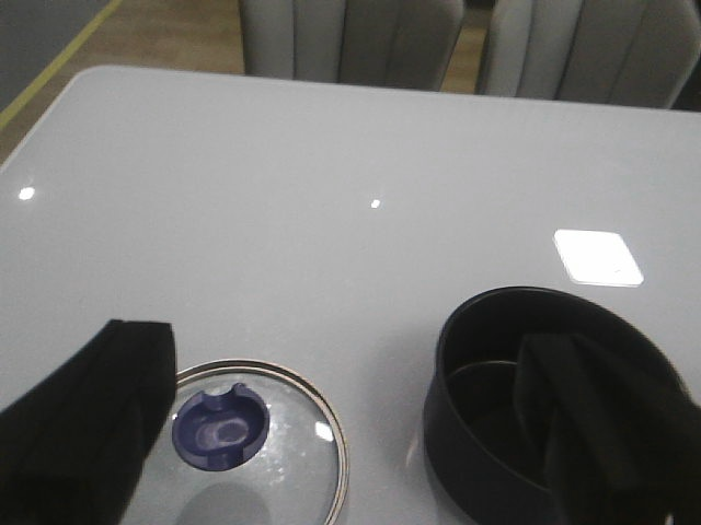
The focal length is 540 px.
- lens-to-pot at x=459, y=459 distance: 345 millimetres
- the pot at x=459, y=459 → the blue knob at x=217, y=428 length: 157 millimetres
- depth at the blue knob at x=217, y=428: 352 millimetres
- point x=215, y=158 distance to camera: 670 millimetres
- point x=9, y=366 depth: 426 millimetres
